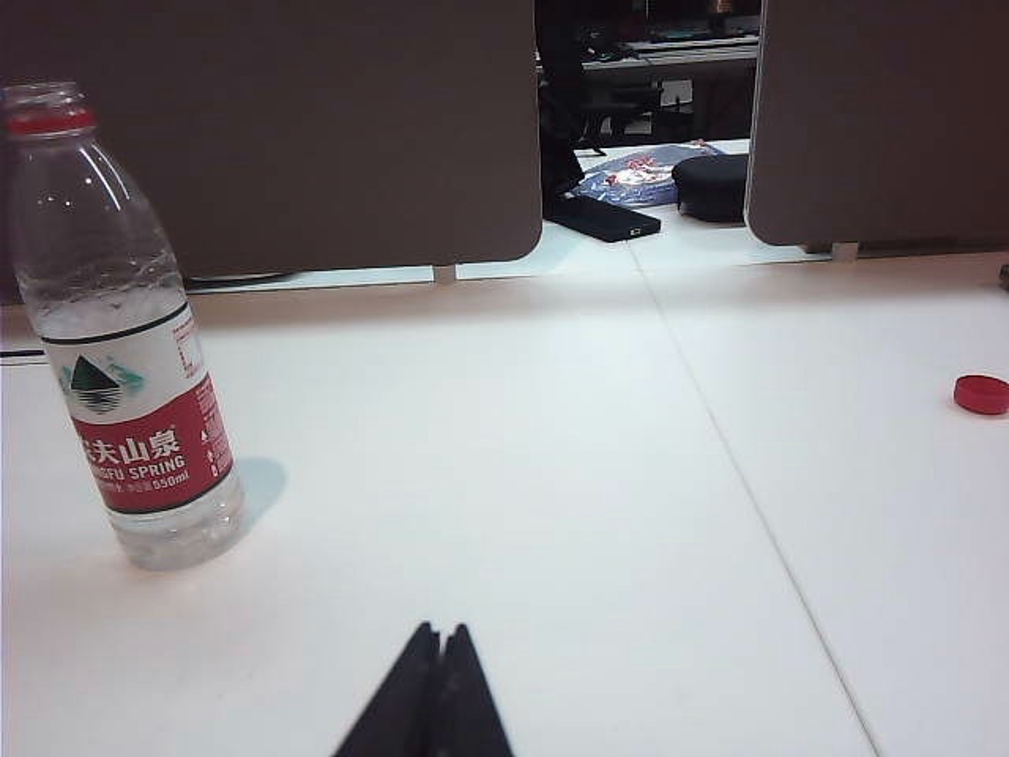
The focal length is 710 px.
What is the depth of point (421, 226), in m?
0.695
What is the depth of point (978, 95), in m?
0.626
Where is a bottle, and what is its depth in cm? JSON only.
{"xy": [100, 283], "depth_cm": 29.9}
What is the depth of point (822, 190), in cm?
67.5
